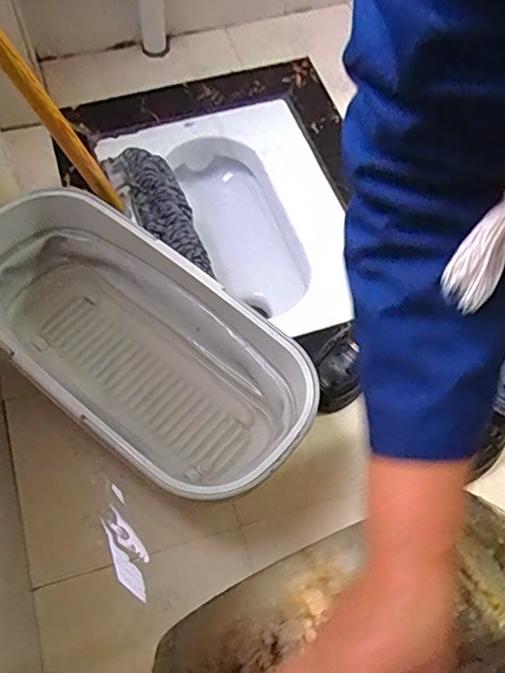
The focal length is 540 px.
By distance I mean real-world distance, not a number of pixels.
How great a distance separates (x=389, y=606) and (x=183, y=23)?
1300 mm

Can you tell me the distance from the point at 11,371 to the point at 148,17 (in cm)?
82.6

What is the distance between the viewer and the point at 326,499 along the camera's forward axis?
2.541 feet

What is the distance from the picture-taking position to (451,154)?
0.257 meters

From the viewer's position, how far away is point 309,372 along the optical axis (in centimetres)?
68.4

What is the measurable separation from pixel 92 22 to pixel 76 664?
4.133ft

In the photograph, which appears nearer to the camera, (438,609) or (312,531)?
(438,609)

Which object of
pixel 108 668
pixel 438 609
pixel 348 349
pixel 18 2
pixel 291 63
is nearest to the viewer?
pixel 438 609

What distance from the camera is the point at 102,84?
48.08 inches

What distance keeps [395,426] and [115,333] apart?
65.7 centimetres

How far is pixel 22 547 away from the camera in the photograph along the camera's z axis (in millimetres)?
728

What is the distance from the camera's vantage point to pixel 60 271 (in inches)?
35.50

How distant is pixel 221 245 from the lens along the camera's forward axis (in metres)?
1.309

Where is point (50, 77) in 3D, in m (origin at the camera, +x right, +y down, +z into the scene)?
(-0.413, -0.516, 1.190)

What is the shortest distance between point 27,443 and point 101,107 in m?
0.745

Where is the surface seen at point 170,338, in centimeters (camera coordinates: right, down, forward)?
(-13.3, 0.8, 87.9)

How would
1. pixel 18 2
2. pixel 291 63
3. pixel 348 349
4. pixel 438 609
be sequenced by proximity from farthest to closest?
pixel 291 63 → pixel 18 2 → pixel 348 349 → pixel 438 609

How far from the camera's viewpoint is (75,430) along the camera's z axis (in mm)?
810

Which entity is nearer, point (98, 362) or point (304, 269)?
point (98, 362)

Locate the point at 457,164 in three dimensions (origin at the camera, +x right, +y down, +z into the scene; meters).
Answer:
(0.091, -0.074, 0.260)

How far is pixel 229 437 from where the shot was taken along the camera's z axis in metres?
0.790

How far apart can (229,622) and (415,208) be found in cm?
28.6
